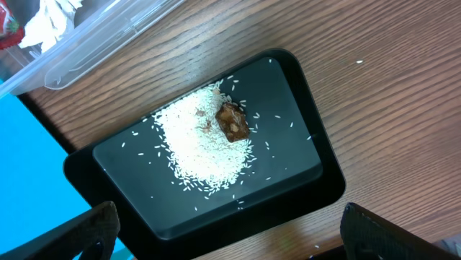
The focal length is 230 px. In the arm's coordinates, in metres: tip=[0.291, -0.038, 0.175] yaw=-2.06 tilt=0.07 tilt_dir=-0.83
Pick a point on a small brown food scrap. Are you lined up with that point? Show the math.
Small brown food scrap: pixel (229, 115)
Where the gripper would land: (225, 106)
Offset right in the picture ~ 0.004 m
Offset up in the picture ~ -0.009 m
Picture right, in the arm's axes = (cos(yaw), sin(yaw)) = (cos(-2.06), sin(-2.06)) = (-0.470, -0.883)
Picture up, in the arm's axes = (-sin(yaw), cos(yaw)) = (0.883, -0.470)
Move = offset right * picture right + offset up * picture up = 0.004 * (-0.470, -0.883) + (-0.009) * (0.883, -0.470) = (-0.010, 0.001) m
Goal = tip + move = (0.291, -0.038) + (-0.010, 0.001) = (0.281, -0.037) m
Distance to move = sqrt((-0.010)**2 + 0.001**2) = 0.010 m
Lined up (within 0.02 m)? 0.010 < 0.02, so yes
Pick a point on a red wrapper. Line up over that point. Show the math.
Red wrapper: pixel (13, 29)
Where the gripper would land: (225, 106)
Offset right in the picture ~ -0.196 m
Offset up in the picture ~ 0.077 m
Picture right, in the arm's axes = (cos(yaw), sin(yaw)) = (cos(-2.06), sin(-2.06)) = (-0.470, -0.883)
Picture up, in the arm's axes = (-sin(yaw), cos(yaw)) = (0.883, -0.470)
Move = offset right * picture right + offset up * picture up = -0.196 * (-0.470, -0.883) + 0.077 * (0.883, -0.470) = (0.160, 0.137) m
Goal = tip + move = (0.291, -0.038) + (0.160, 0.137) = (0.451, 0.099) m
Distance to move = sqrt(0.160**2 + 0.137**2) = 0.211 m
Lined up before moving (within 0.02 m)? 0.211 >= 0.02, so no
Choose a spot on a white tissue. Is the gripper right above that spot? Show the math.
White tissue: pixel (50, 24)
Where the gripper would land: (225, 106)
Offset right in the picture ~ -0.163 m
Offset up in the picture ~ 0.081 m
Picture right, in the arm's axes = (cos(yaw), sin(yaw)) = (cos(-2.06), sin(-2.06)) = (-0.470, -0.883)
Picture up, in the arm's axes = (-sin(yaw), cos(yaw)) = (0.883, -0.470)
Move = offset right * picture right + offset up * picture up = -0.163 * (-0.470, -0.883) + 0.081 * (0.883, -0.470) = (0.148, 0.106) m
Goal = tip + move = (0.291, -0.038) + (0.148, 0.106) = (0.439, 0.068) m
Distance to move = sqrt(0.148**2 + 0.106**2) = 0.182 m
Lined up (within 0.02 m)? 0.182 >= 0.02, so no
